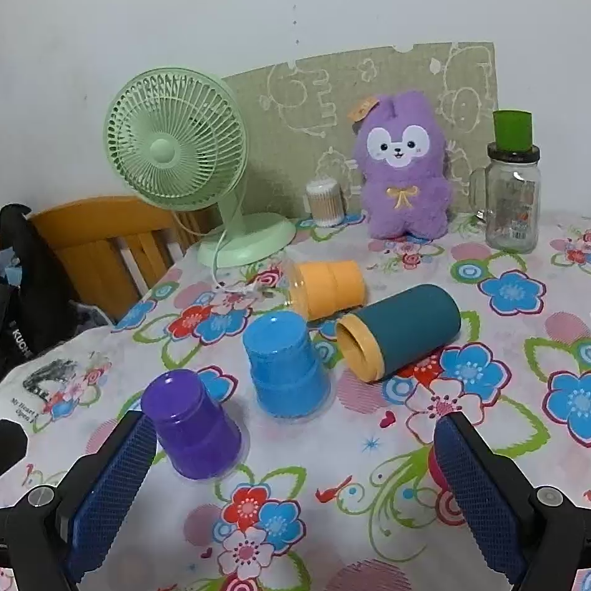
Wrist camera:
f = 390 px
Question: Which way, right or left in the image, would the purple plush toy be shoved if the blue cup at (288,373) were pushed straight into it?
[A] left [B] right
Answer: [B] right

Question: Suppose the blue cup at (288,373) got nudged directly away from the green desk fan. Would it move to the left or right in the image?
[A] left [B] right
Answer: [B] right

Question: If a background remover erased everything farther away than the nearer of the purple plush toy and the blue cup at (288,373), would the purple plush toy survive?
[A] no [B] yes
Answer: [A] no

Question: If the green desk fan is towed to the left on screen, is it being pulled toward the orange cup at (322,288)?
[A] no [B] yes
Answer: [A] no

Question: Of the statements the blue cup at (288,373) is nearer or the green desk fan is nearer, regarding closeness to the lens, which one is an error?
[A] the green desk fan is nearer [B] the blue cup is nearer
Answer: [A] the green desk fan is nearer

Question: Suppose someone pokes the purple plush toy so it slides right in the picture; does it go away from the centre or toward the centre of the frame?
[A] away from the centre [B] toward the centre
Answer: [A] away from the centre

